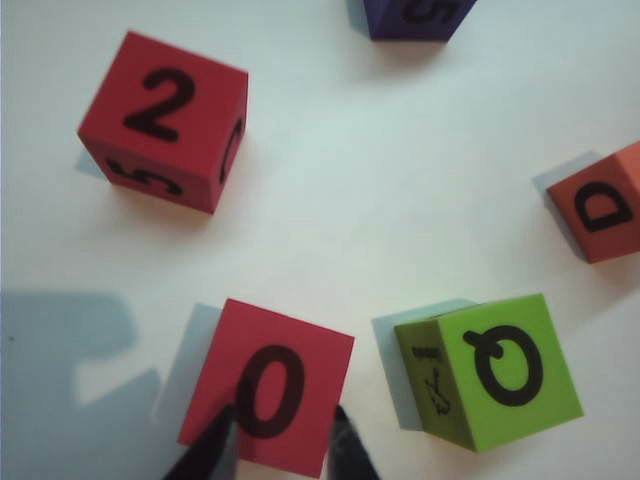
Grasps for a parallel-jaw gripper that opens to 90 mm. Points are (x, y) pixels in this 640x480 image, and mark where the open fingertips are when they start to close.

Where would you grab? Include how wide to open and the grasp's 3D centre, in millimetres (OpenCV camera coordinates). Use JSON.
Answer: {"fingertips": [[410, 298], [535, 436]], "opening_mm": 84, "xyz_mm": [66, 58, 209]}

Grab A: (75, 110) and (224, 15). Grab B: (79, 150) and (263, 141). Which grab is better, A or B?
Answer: B

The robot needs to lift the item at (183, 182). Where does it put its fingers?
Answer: [[102, 200], [248, 86]]

